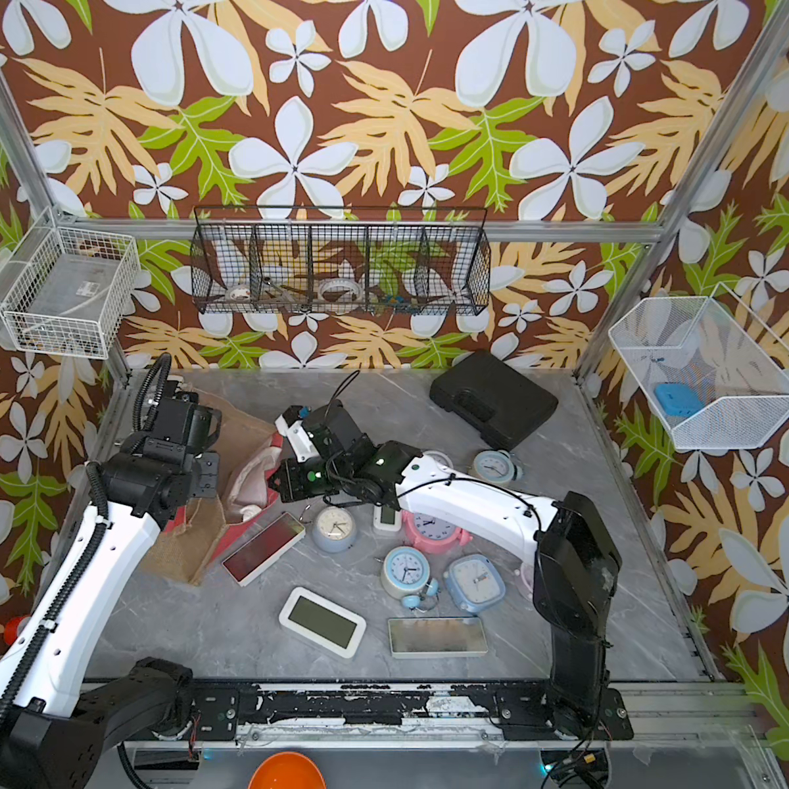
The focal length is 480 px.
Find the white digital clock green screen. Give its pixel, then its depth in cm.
(329, 626), 79.9 cm
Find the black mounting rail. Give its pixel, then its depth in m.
(215, 711), 0.752 m
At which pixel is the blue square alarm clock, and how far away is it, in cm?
(475, 584), 85.7 cm
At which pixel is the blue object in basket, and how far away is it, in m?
(678, 400), 0.819 m
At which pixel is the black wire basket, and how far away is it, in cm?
(436, 260), 98.3 cm
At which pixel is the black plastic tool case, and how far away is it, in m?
(498, 402), 1.090 m
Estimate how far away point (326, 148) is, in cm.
84.2
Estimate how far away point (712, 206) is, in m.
0.85
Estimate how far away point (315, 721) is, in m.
0.76
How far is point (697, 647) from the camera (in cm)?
85.2
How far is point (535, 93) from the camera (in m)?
0.78
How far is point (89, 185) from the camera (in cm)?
89.6
